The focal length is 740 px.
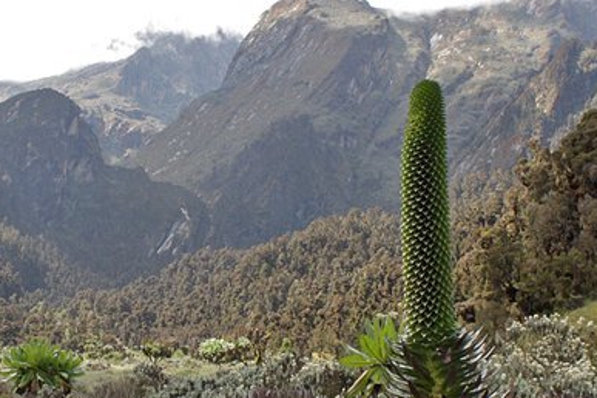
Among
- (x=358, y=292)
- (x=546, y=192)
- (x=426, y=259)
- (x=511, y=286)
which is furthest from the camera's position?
(x=358, y=292)

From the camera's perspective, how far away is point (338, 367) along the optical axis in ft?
36.5

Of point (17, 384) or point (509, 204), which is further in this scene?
point (509, 204)

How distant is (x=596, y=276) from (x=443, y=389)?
20.7 meters

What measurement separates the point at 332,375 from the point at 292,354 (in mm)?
3149

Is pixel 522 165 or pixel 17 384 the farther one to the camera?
pixel 522 165

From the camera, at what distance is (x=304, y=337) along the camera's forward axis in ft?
164

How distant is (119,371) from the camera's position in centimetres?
2126

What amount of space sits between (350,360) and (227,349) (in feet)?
57.7

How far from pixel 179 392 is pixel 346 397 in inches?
149

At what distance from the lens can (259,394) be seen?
6.00 meters

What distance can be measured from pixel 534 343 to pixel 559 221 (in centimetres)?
1475

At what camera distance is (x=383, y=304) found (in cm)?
5345

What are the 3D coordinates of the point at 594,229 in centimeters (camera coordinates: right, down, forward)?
(938, 103, 2533)

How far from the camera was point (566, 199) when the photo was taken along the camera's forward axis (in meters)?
28.4

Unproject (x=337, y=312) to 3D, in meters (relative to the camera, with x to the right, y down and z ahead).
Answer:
(2.81, 8.71, 56.75)

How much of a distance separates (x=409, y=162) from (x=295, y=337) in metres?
48.0

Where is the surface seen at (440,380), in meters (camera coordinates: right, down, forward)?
(0.62, 0.81, 3.35)

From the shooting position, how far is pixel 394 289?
58041mm

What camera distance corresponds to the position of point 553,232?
27.2 meters

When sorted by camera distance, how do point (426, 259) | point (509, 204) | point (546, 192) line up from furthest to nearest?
point (509, 204) → point (546, 192) → point (426, 259)

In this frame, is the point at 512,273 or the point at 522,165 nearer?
the point at 512,273

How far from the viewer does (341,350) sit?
82.5 ft
